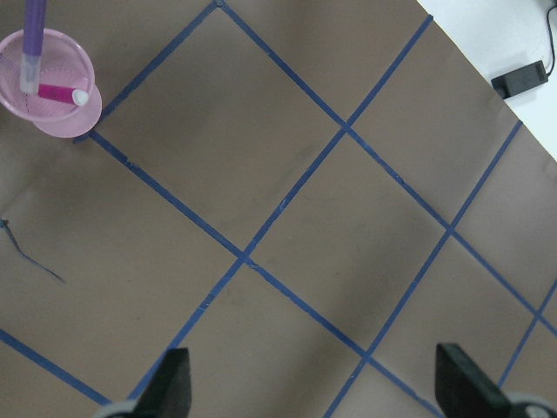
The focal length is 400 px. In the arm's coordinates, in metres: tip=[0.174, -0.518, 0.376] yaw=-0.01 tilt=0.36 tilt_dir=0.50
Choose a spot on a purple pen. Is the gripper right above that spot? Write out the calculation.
Purple pen: at (28, 76)
Spot straight below the gripper: (198, 273)
Error right in the image ≈ -0.166 m
Error up in the image ≈ 0.198 m
Image right, in the arm's axes = (cos(yaw), sin(yaw)) = (cos(-0.01), sin(-0.01)) = (1.000, -0.010)
Image up, in the arm's axes = (-sin(yaw), cos(yaw)) = (0.010, 1.000)
Move = error right × image right + error up × image up = -0.166 × (1.000, -0.010) + 0.198 × (0.010, 1.000) = (-0.164, 0.200) m
Target = tip + move = (0.174, -0.518) + (-0.164, 0.200) = (0.010, -0.318) m
Length of the move = √((-0.164)² + 0.200²) = 0.259 m
Lined up (within 0.02 m)? 0.259 ≥ 0.02, so no
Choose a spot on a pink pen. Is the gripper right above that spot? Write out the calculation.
Pink pen: at (66, 95)
Spot straight below the gripper: (198, 273)
Error right in the image ≈ -0.137 m
Error up in the image ≈ 0.189 m
Image right, in the arm's axes = (cos(yaw), sin(yaw)) = (cos(-0.01), sin(-0.01)) = (1.000, -0.010)
Image up, in the arm's axes = (-sin(yaw), cos(yaw)) = (0.010, 1.000)
Move = error right × image right + error up × image up = -0.137 × (1.000, -0.010) + 0.189 × (0.010, 1.000) = (-0.135, 0.190) m
Target = tip + move = (0.174, -0.518) + (-0.135, 0.190) = (0.039, -0.328) m
Length of the move = √((-0.135)² + 0.190²) = 0.233 m
Lined up (within 0.02 m)? 0.233 ≥ 0.02, so no
